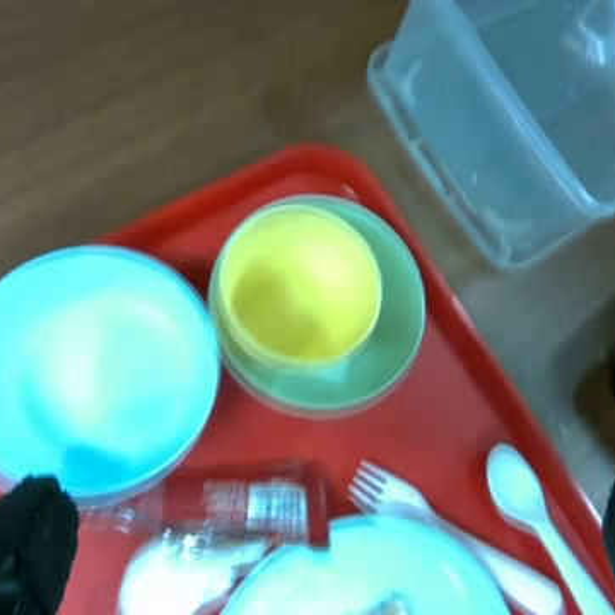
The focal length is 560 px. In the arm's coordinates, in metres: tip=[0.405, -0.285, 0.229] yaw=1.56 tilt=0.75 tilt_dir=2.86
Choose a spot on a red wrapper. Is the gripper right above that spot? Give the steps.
Red wrapper: at (246, 503)
Going straight down, the gripper lands at: (242, 472)
Gap right in the picture: about 0.001 m
Gap up in the picture: about -0.014 m
Picture right, in the arm's axes = (cos(yaw), sin(yaw)) = (cos(1.56), sin(1.56)) = (0.011, 1.000)
Picture up, in the arm's axes = (-sin(yaw), cos(yaw)) = (-1.000, 0.011)
Move = gap right * picture right + gap up * picture up = 0.001 * (0.011, 1.000) + (-0.014) * (-1.000, 0.011) = (0.014, 0.001) m
Target = tip + move = (0.405, -0.285) + (0.014, 0.001) = (0.419, -0.284) m
Distance to move = sqrt(0.014^2 + 0.001^2) = 0.014 m
Lined up (within 0.02 m)? 0.014 < 0.02, so yes
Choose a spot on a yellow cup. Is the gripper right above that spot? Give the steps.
Yellow cup: at (298, 286)
Going straight down, the gripper lands at: (242, 472)
Gap right in the picture: about 0.025 m
Gap up in the picture: about 0.103 m
Picture right, in the arm's axes = (cos(yaw), sin(yaw)) = (cos(1.56), sin(1.56)) = (0.011, 1.000)
Picture up, in the arm's axes = (-sin(yaw), cos(yaw)) = (-1.000, 0.011)
Move = gap right * picture right + gap up * picture up = 0.025 * (0.011, 1.000) + 0.103 * (-1.000, 0.011) = (-0.103, 0.026) m
Target = tip + move = (0.405, -0.285) + (-0.103, 0.026) = (0.302, -0.259) m
Distance to move = sqrt((-0.103)^2 + 0.026^2) = 0.106 m
Lined up (within 0.02 m)? 0.106 >= 0.02, so no
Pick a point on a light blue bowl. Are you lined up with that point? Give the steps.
Light blue bowl: at (84, 369)
Going straight down, the gripper lands at: (242, 472)
Gap right in the picture: about -0.084 m
Gap up in the picture: about 0.051 m
Picture right, in the arm's axes = (cos(yaw), sin(yaw)) = (cos(1.56), sin(1.56)) = (0.011, 1.000)
Picture up, in the arm's axes = (-sin(yaw), cos(yaw)) = (-1.000, 0.011)
Move = gap right * picture right + gap up * picture up = -0.084 * (0.011, 1.000) + 0.051 * (-1.000, 0.011) = (-0.052, -0.083) m
Target = tip + move = (0.405, -0.285) + (-0.052, -0.083) = (0.353, -0.368) m
Distance to move = sqrt((-0.052)^2 + (-0.083)^2) = 0.098 m
Lined up (within 0.02 m)? 0.098 >= 0.02, so no
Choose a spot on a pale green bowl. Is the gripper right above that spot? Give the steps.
Pale green bowl: at (383, 369)
Going straight down, the gripper lands at: (242, 472)
Gap right in the picture: about 0.070 m
Gap up in the picture: about 0.056 m
Picture right, in the arm's axes = (cos(yaw), sin(yaw)) = (cos(1.56), sin(1.56)) = (0.011, 1.000)
Picture up, in the arm's axes = (-sin(yaw), cos(yaw)) = (-1.000, 0.011)
Move = gap right * picture right + gap up * picture up = 0.070 * (0.011, 1.000) + 0.056 * (-1.000, 0.011) = (-0.055, 0.071) m
Target = tip + move = (0.405, -0.285) + (-0.055, 0.071) = (0.350, -0.214) m
Distance to move = sqrt((-0.055)^2 + 0.071^2) = 0.090 m
Lined up (within 0.02 m)? 0.090 >= 0.02, so no
